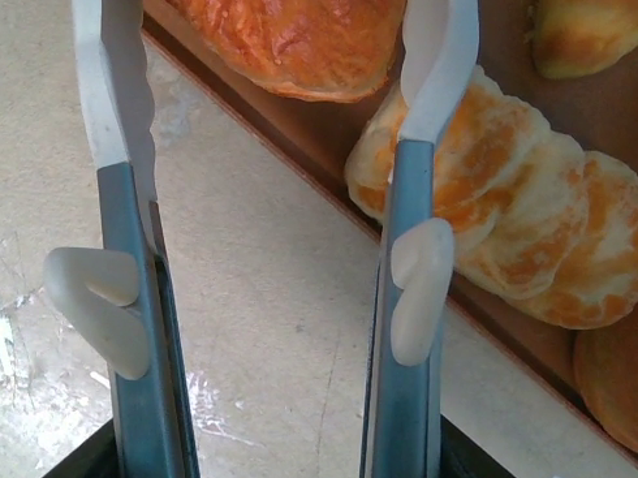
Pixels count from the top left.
### Compute the distance from the fingertips to the orange roll at [281, 9]. Use cm. Just the number.
9.0

### Compute the distance from the fingertips to the twisted roll at [535, 218]. Use cm. Just the number.
11.5

